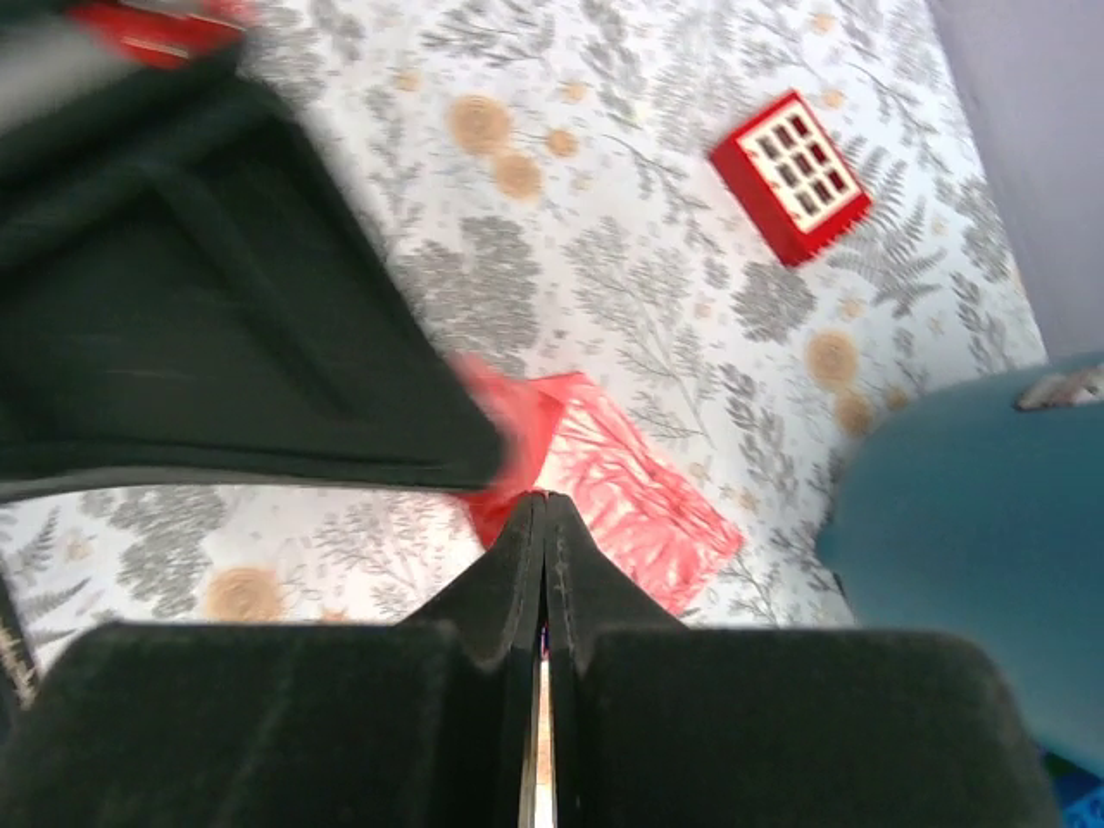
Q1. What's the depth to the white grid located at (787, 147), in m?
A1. I'd say 0.443 m.

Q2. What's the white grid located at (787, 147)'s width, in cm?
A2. I'd say 7.5 cm.

